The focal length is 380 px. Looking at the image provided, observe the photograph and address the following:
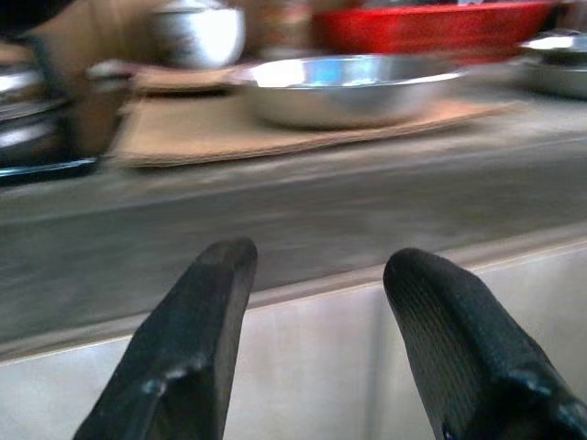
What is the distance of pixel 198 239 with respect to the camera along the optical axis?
212 millimetres

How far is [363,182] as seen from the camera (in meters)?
0.22

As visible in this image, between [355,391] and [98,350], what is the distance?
0.695 ft

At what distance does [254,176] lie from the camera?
213 mm

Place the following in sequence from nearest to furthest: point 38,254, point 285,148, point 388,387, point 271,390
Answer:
point 38,254, point 285,148, point 271,390, point 388,387

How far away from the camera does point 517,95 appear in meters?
0.37

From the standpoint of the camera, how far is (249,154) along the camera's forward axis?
0.736ft

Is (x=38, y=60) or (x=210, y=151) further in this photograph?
(x=38, y=60)

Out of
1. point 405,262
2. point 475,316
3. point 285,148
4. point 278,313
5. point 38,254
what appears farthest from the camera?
point 278,313

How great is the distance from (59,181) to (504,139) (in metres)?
0.28

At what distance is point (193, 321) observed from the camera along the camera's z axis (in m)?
0.06

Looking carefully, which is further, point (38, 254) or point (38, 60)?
point (38, 60)

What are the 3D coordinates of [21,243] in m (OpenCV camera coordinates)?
(-0.136, 0.011, 0.185)

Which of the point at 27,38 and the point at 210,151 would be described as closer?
the point at 210,151

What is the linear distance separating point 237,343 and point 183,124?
242 mm

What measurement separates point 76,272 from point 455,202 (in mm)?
235

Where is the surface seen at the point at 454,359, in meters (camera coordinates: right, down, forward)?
(0.028, 0.025, 0.066)

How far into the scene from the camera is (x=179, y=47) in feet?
1.81

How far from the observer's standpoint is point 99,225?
0.19 metres

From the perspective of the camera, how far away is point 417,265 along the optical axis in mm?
86

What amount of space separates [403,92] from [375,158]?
0.05 metres

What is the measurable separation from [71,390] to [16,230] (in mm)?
123

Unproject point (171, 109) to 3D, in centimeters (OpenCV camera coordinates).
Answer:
(-11.0, -9.9, 33.1)
